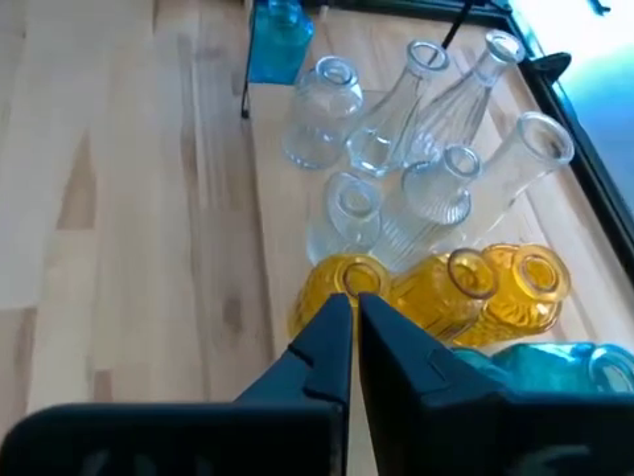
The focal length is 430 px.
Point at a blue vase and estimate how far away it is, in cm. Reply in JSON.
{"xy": [283, 32], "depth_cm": 45.4}
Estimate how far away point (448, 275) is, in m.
0.277
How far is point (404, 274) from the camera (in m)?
0.312
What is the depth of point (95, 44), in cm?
48.7
